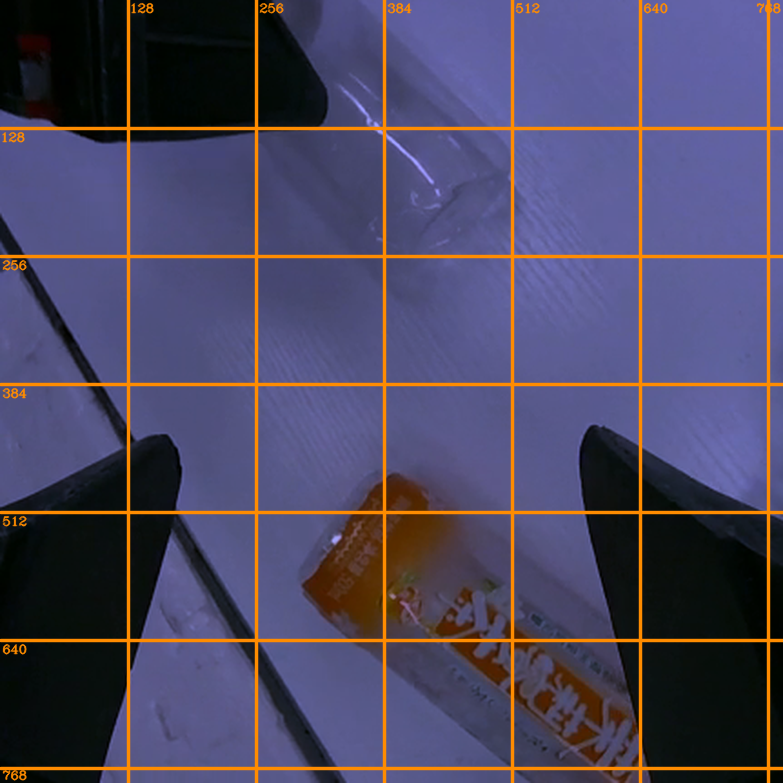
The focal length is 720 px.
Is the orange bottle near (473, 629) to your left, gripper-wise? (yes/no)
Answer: No
